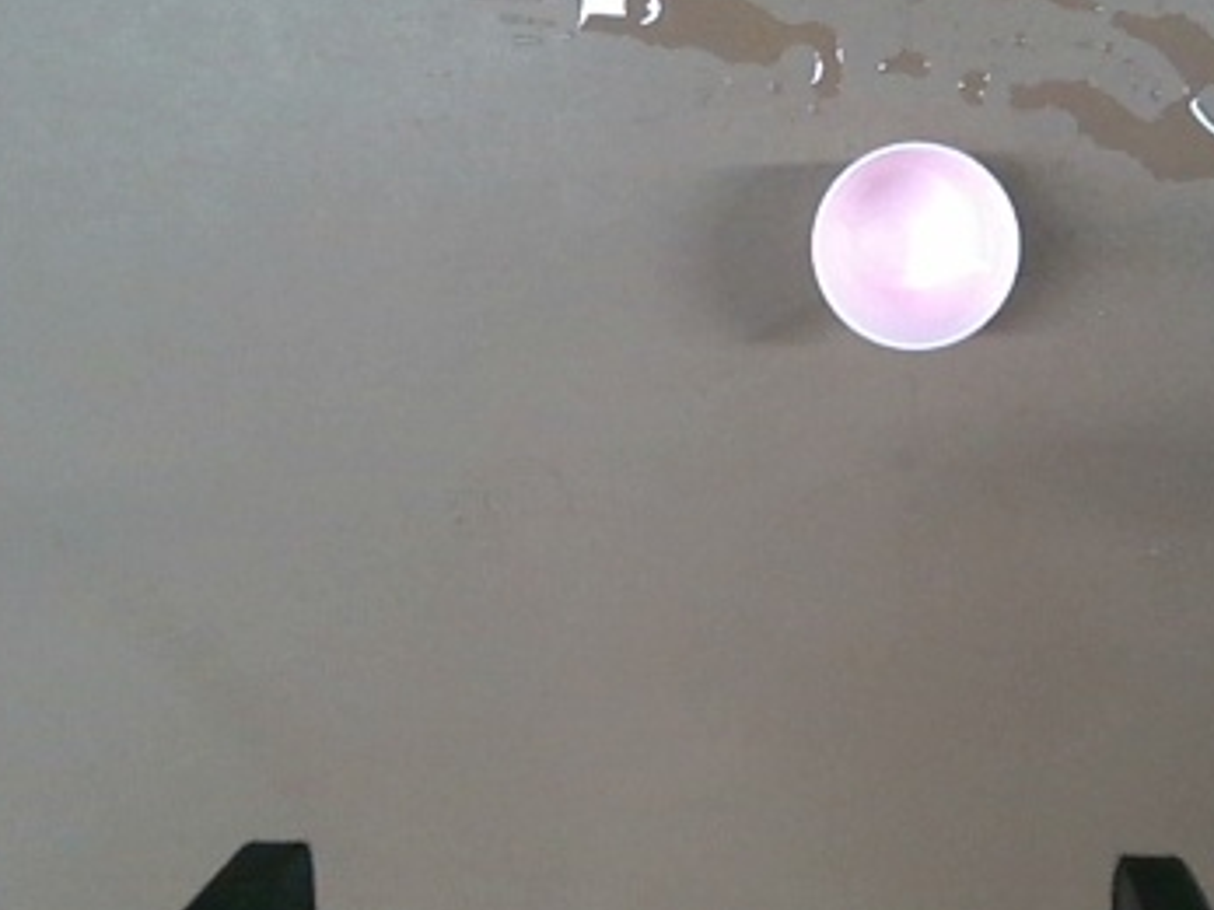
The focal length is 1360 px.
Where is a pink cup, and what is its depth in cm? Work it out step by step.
Position in the image: (918, 246)
Edges: (916, 141), (916, 348)
Size in the image = 348 - 141 = 207 px
Actual size ≈ 8.1 cm
Depth = focal length * actual size / size in the image = 1360 * 8.1 / 207 = 53.2 cm
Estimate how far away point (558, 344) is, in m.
0.59
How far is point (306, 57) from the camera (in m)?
0.57
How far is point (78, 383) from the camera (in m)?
0.60
